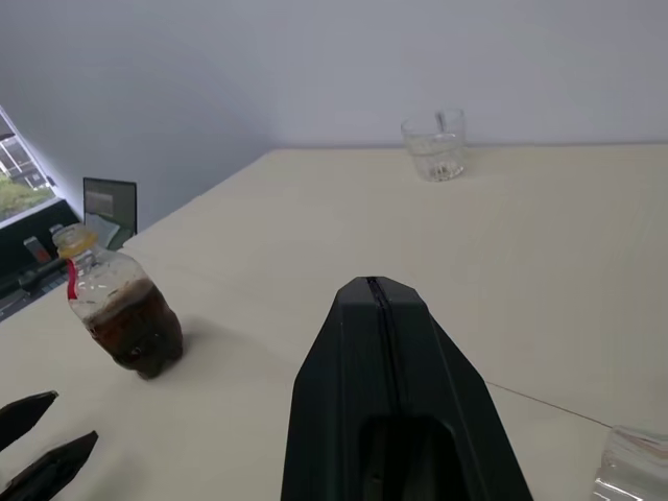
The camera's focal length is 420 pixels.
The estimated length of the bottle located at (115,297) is 150 mm.
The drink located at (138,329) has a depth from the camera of 368 mm.
